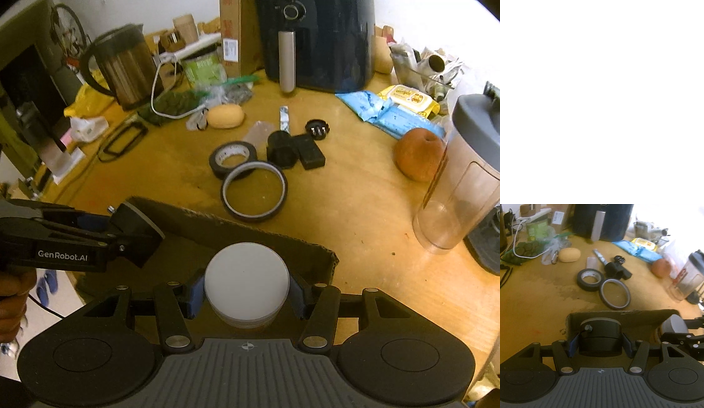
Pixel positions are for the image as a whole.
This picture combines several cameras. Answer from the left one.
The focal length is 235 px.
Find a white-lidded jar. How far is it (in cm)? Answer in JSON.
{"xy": [246, 277], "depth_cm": 11.9}
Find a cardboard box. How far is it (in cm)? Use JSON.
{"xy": [237, 232], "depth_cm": 21.1}
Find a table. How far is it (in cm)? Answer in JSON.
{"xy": [359, 220], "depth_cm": 26.4}
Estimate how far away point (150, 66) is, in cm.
53.9
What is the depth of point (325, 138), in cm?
35.5
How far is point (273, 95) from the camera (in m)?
0.465
